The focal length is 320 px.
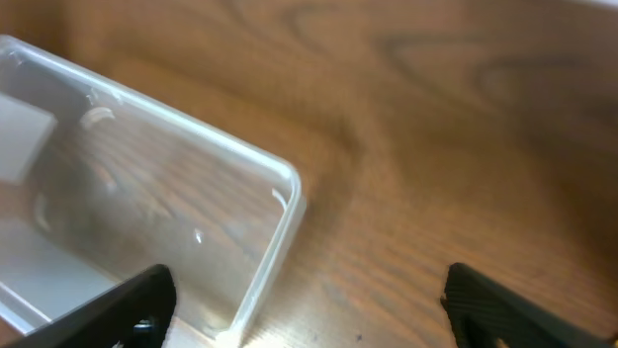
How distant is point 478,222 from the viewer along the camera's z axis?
0.277 m

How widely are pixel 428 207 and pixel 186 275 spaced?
0.780 feet

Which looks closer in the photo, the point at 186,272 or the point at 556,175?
the point at 556,175

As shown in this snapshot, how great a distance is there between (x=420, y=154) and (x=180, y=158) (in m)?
0.242

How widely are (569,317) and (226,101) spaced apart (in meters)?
0.359

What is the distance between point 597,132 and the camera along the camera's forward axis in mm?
276

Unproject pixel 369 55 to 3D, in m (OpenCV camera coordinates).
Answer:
(0.061, -0.119, 0.324)

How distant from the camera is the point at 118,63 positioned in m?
0.376

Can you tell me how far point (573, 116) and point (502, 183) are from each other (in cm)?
8.5

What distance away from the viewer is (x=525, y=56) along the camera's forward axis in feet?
0.977

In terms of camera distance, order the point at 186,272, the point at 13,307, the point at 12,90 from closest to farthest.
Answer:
the point at 186,272 → the point at 13,307 → the point at 12,90

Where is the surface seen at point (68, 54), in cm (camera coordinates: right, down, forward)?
(-30.1, -14.9, 39.1)

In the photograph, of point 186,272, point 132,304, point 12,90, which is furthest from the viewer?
point 12,90

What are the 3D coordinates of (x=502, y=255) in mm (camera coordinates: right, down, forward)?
(162, 68, 269)

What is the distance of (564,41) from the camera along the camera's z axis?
29.5 cm

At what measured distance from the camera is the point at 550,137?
11.06 inches

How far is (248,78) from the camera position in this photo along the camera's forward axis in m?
0.342

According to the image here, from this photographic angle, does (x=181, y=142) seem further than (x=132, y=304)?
Yes

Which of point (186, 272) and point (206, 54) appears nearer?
point (186, 272)

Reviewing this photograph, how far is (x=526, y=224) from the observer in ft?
0.889

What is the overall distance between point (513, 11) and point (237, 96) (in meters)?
0.284

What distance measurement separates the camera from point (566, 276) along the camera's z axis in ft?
0.849

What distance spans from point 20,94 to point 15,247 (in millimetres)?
191
